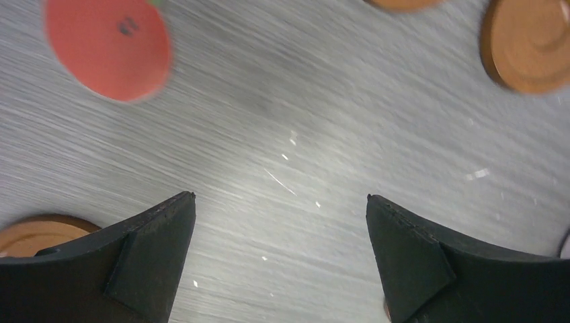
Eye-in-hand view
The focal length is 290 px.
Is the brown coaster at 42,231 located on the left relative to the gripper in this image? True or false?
true
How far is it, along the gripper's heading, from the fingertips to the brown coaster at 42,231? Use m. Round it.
Roughly 0.02 metres.
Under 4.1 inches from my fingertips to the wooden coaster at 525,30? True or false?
false
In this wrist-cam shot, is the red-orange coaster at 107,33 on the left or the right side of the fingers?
Pretty sure it's left.
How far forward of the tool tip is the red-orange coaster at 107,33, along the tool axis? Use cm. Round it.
11 centimetres or so.
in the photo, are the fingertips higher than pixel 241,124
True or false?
False.
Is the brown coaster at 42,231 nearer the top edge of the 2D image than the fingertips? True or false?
False.
